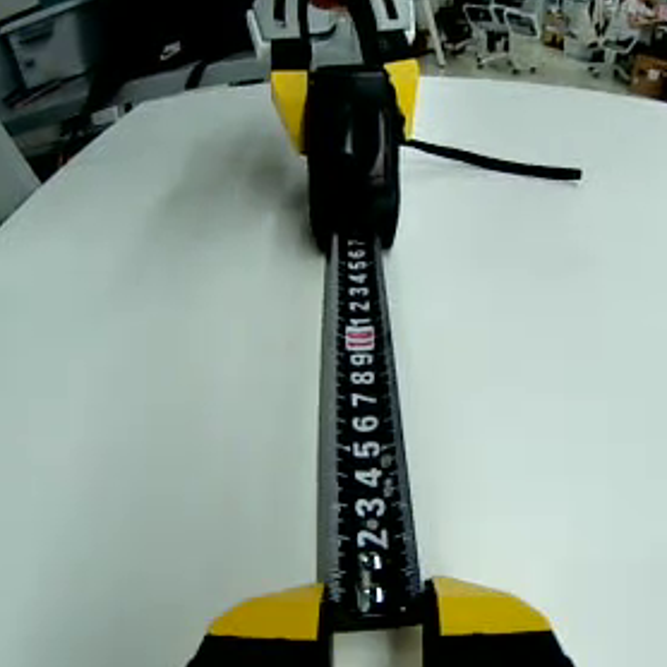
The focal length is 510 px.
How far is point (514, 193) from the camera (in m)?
0.313
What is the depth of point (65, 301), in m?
0.227
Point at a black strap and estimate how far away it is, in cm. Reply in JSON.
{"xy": [437, 149], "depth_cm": 34.2}
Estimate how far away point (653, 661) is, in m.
0.108
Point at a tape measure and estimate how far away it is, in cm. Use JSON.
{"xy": [368, 555], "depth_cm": 12.4}
